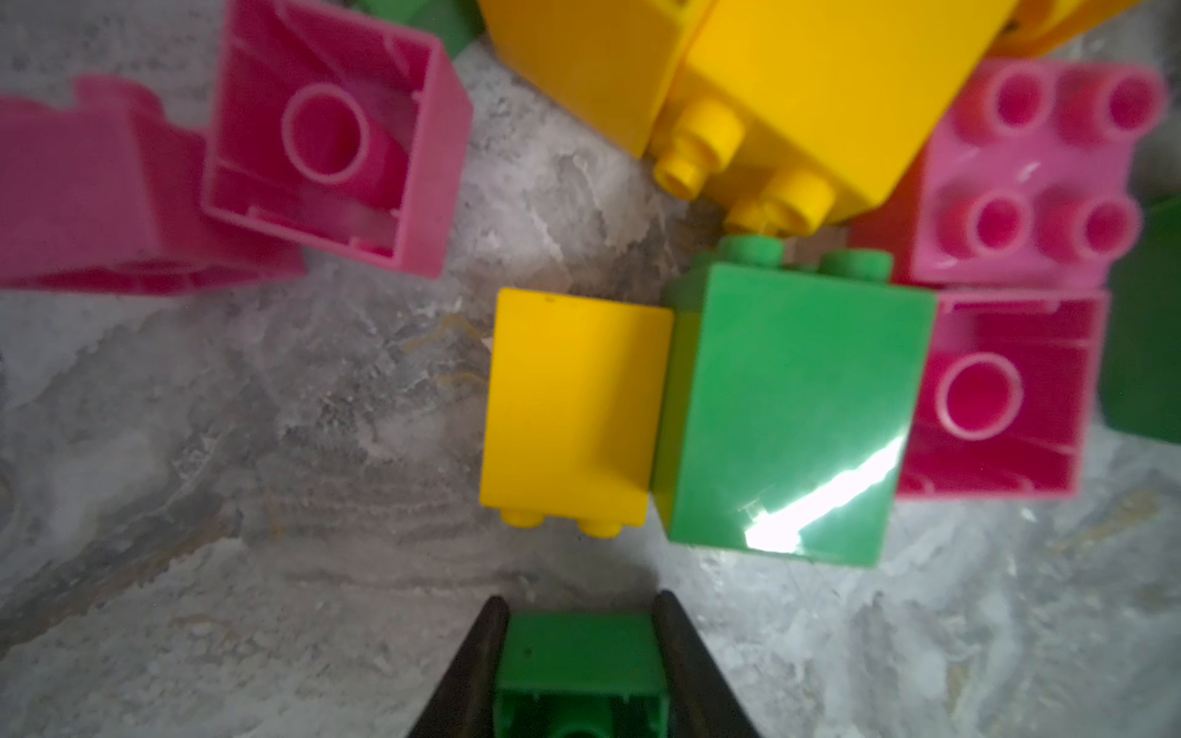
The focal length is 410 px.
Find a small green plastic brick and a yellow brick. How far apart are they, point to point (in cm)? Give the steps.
Small green plastic brick: at (580, 672), depth: about 7.8 cm
Yellow brick: at (580, 355), depth: about 7.4 cm
Offset in the image plane: about 5.6 cm
Depth offset = 7.8 - 7.4 = 0.4 cm
Total distance = sqrt(offset in the image plane^2 + depth offset^2) = sqrt(5.6^2 + 0.4^2) = 5.6 cm
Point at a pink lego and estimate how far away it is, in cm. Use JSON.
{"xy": [342, 109], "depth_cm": 6.8}
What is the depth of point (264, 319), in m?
0.089
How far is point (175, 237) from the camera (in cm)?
6.1
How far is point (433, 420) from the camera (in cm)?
9.2
